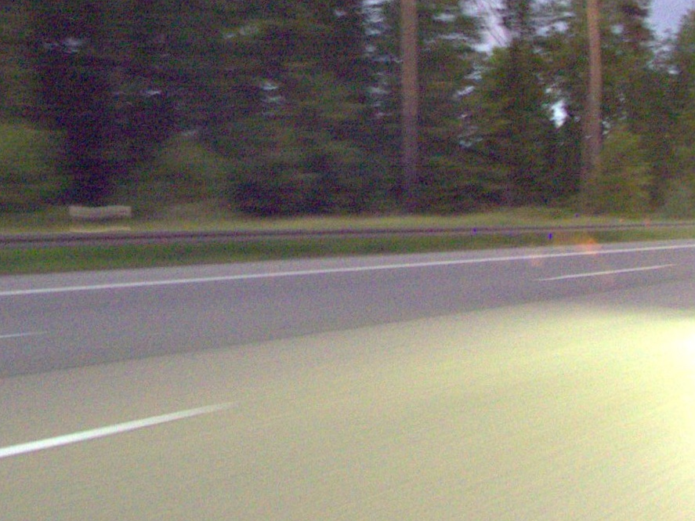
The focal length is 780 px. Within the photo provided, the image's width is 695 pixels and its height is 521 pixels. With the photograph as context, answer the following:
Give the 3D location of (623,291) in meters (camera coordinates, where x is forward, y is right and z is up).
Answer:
(14.22, 4.71, -0.48)

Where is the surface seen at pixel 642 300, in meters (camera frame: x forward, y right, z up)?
(12.98, 4.59, -0.58)

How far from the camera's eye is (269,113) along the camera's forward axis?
45.8 m

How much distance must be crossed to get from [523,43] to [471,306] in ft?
190

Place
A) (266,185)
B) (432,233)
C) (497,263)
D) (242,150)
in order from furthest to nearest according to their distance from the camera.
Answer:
(242,150)
(266,185)
(432,233)
(497,263)

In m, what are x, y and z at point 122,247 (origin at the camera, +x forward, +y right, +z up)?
(18.28, -5.42, 0.29)

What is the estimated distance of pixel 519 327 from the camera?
984 cm

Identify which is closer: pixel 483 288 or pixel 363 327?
pixel 363 327

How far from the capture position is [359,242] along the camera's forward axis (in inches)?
953

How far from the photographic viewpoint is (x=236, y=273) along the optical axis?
52.8ft

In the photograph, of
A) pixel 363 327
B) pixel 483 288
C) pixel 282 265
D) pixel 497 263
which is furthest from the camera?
pixel 497 263

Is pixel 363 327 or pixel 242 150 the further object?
pixel 242 150

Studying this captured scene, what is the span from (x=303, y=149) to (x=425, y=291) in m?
28.7

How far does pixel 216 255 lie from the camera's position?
64.0 ft

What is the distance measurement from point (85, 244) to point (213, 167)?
19873 mm

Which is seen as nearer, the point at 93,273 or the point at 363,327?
the point at 363,327

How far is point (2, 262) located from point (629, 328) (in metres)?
12.2

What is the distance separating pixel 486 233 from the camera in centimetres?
2982

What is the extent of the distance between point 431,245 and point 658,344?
58.6ft

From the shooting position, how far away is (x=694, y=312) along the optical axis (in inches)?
461

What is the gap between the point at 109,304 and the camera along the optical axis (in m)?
11.1

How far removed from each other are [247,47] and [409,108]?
46.4 ft

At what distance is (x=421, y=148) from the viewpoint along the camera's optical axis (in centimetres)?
6266
